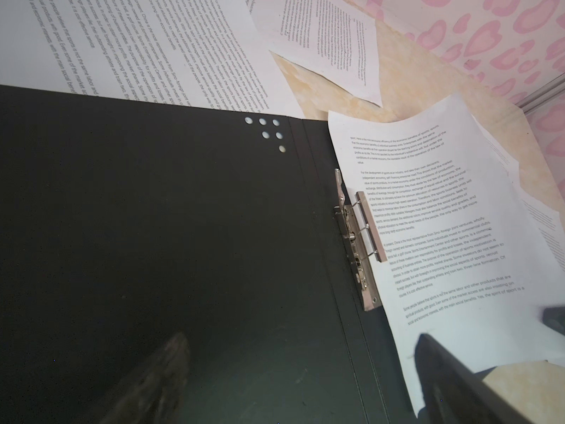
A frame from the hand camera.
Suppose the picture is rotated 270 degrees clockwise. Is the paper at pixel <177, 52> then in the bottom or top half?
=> bottom
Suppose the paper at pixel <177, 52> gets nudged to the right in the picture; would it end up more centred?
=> yes
